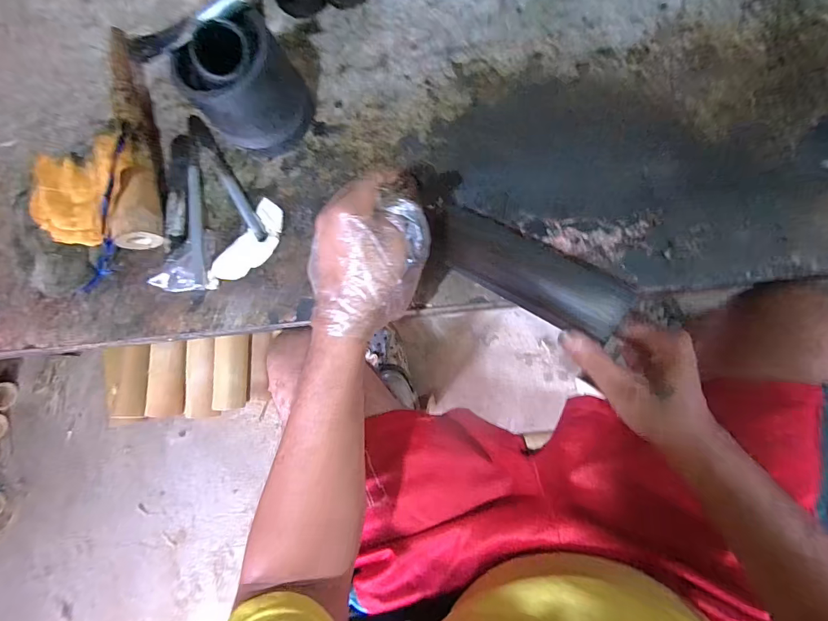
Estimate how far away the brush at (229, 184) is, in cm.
44.9
